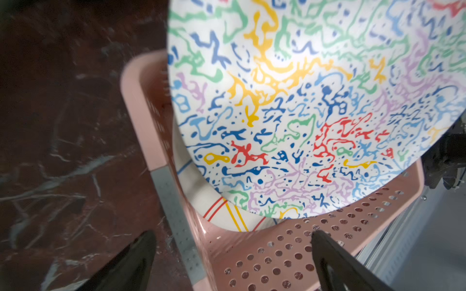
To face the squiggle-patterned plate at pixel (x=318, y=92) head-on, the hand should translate 61 millimetres to the right and 67 millimetres up.
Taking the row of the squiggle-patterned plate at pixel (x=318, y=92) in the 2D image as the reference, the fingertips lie below it.
